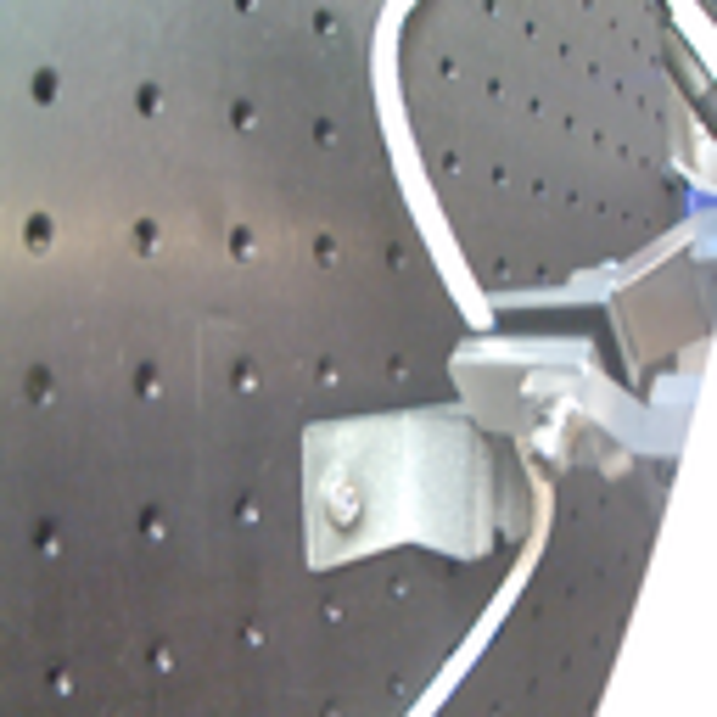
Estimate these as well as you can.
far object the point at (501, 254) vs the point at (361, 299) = the point at (501, 254)
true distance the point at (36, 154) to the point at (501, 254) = 0.151 m
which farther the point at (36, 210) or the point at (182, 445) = the point at (182, 445)
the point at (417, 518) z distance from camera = 0.171 m
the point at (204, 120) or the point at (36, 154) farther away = the point at (204, 120)
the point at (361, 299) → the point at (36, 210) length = 0.088 m
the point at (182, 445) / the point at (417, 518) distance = 0.072 m
